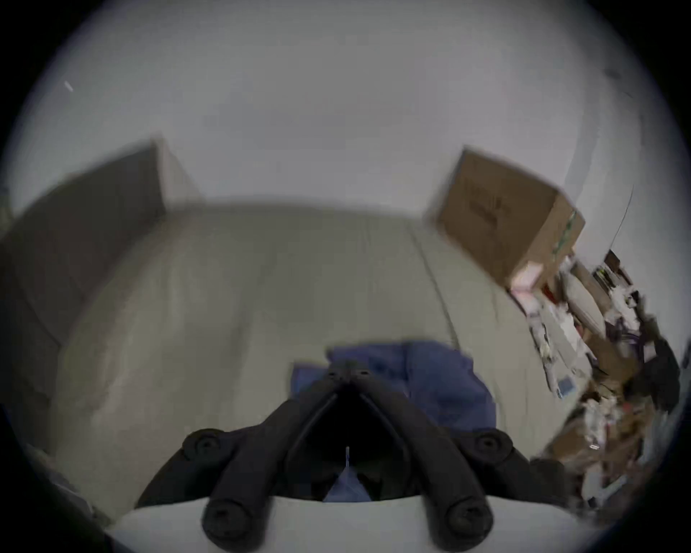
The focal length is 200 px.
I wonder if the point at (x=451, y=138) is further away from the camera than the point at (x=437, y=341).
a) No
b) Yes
b
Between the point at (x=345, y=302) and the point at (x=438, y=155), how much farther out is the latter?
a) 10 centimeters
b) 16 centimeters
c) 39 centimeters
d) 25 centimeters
c
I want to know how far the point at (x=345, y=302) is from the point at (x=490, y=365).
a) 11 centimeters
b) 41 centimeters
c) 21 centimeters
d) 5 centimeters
b
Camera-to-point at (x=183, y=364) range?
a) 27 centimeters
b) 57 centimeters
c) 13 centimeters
a
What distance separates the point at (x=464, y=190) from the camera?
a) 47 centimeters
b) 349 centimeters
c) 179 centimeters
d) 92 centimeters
d
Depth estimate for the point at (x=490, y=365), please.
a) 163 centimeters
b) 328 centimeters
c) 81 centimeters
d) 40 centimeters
d
